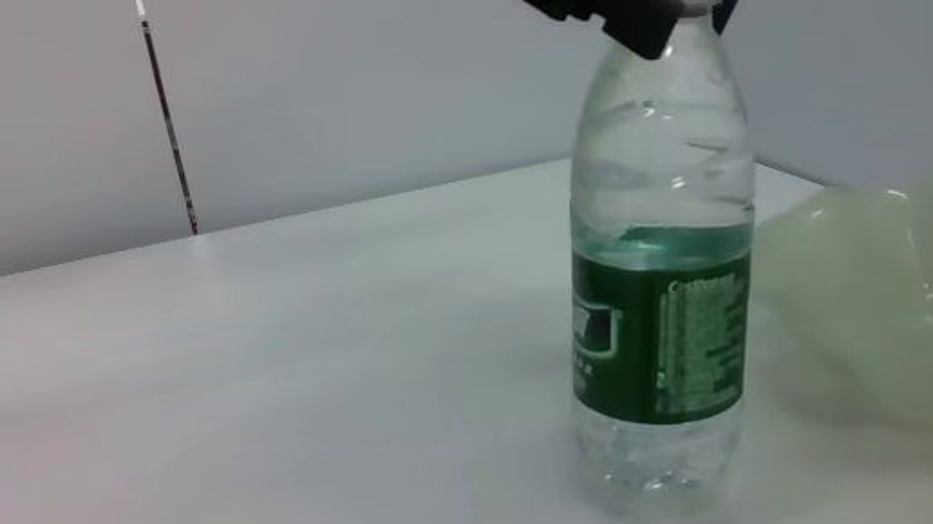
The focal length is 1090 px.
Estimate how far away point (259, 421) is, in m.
0.504
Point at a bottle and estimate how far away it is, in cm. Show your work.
Pixel: (664, 167)
Endpoints: (572, 221), (753, 221)
Apparent size = 753 - 572 = 181 px
Real size ≈ 5.9 cm
Depth = focal length · real size / apparent size = 1090 · 5.9 / 181 = 35.5 cm
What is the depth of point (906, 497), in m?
0.396
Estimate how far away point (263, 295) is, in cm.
66.5
